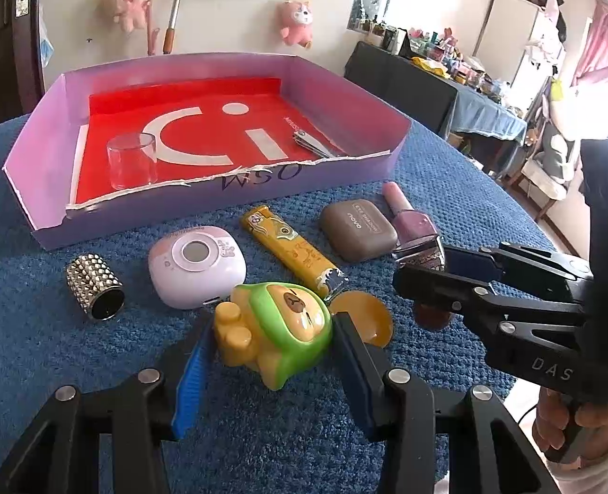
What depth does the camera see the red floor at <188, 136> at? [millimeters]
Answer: 256 millimeters
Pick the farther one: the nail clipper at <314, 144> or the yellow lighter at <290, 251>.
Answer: the nail clipper
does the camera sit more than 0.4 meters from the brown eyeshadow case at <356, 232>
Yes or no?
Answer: no
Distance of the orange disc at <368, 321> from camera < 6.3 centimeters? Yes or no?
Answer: no
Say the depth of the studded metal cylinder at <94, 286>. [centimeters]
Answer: 11.0 centimeters
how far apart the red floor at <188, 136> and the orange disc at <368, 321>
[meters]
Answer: 0.236 meters
